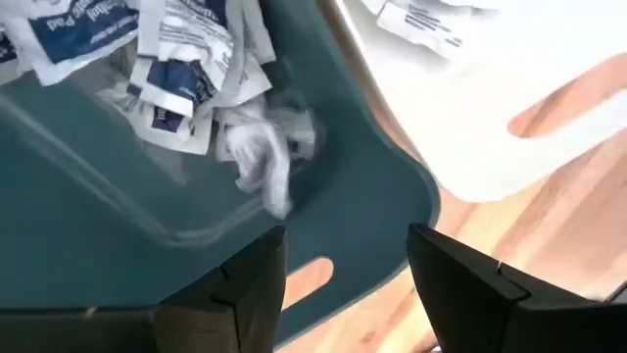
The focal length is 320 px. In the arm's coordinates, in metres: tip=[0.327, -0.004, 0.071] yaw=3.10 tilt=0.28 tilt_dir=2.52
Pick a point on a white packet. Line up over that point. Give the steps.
White packet: at (62, 40)
Going straight down, the gripper lands at: (306, 158)
Gap right in the image ≈ -0.090 m
Gap up in the image ≈ 0.059 m
Image right, in the arm's axes = (cos(yaw), sin(yaw)) = (cos(3.10), sin(3.10)) = (-0.999, 0.042)
Image up, in the arm's axes = (-sin(yaw), cos(yaw)) = (-0.042, -0.999)
Move = gap right * image right + gap up * image up = -0.090 * (-0.999, 0.042) + 0.059 * (-0.042, -0.999) = (0.087, -0.063) m
Target = tip + move = (0.327, -0.004) + (0.087, -0.063) = (0.414, -0.067) m
Distance to move = sqrt(0.087^2 + (-0.063)^2) = 0.107 m
Lined up before moving (within 0.02 m)? 0.107 >= 0.02, so no
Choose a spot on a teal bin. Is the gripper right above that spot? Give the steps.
Teal bin: at (129, 215)
Going straight down, the gripper lands at: (306, 158)
Gap right in the image ≈ -0.095 m
Gap up in the image ≈ -0.030 m
Image right, in the arm's axes = (cos(yaw), sin(yaw)) = (cos(3.10), sin(3.10)) = (-0.999, 0.042)
Image up, in the arm's axes = (-sin(yaw), cos(yaw)) = (-0.042, -0.999)
Move = gap right * image right + gap up * image up = -0.095 * (-0.999, 0.042) + (-0.030) * (-0.042, -0.999) = (0.096, 0.026) m
Target = tip + move = (0.327, -0.004) + (0.096, 0.026) = (0.423, 0.022) m
Distance to move = sqrt(0.096^2 + 0.026^2) = 0.099 m
Lined up (within 0.02 m)? 0.099 >= 0.02, so no
